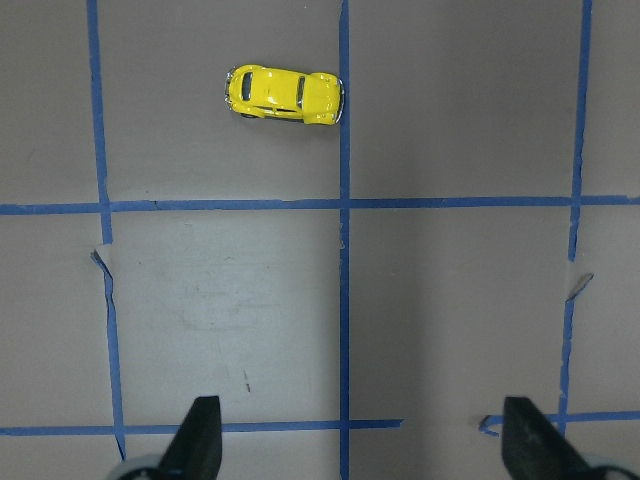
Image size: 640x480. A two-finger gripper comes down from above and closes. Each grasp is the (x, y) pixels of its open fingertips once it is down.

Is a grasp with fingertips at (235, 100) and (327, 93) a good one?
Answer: No

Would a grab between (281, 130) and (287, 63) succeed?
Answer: Yes

